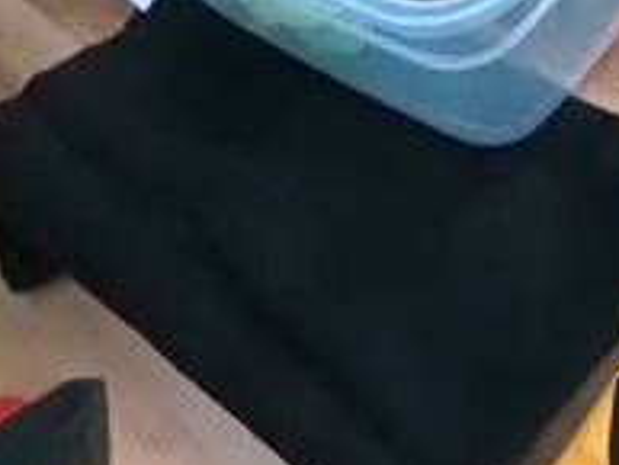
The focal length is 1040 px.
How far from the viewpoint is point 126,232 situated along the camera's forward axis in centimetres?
34.9

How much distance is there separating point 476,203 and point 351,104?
6.0 cm

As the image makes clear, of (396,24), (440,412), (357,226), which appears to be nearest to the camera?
(396,24)

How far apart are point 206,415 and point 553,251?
0.120m

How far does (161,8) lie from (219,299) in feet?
0.443

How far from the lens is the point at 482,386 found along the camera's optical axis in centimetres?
28.6

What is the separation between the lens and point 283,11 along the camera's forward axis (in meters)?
0.322

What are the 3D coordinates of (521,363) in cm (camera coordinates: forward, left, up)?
(28.6, -5.8, -3.6)

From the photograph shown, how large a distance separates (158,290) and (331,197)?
64 millimetres

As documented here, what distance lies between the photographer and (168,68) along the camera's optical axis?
38.1cm

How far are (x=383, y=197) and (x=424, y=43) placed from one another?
73 mm

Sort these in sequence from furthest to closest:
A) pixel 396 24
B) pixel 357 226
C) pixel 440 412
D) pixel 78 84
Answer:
pixel 78 84
pixel 357 226
pixel 440 412
pixel 396 24

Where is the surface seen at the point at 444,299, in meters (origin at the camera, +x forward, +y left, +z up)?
(0.303, -0.039, -0.020)

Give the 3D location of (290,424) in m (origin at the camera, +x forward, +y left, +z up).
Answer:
(0.301, 0.006, -0.056)

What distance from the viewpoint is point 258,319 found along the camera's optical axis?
1.051ft

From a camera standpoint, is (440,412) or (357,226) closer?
(440,412)

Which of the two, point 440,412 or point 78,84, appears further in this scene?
point 78,84

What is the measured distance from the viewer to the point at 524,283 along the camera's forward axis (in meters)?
0.297

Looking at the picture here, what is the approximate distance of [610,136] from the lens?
1.011 feet

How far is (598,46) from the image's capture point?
0.316 metres

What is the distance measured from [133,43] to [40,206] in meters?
0.076

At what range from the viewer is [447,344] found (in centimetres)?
29.6
